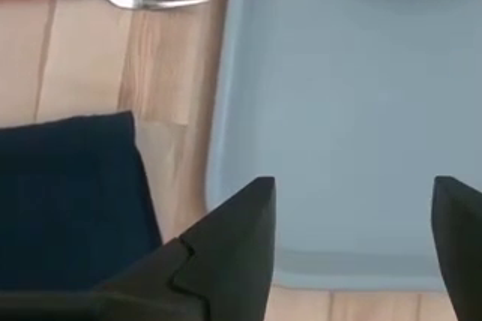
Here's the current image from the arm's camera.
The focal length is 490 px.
Moving sideways at a steady speed, the tray near [407, 77] would exit the picture quickest by heading which way, right or left? right
Should a rope on the tray near [407, 77] be pulled rightwards to centre it in the frame? no
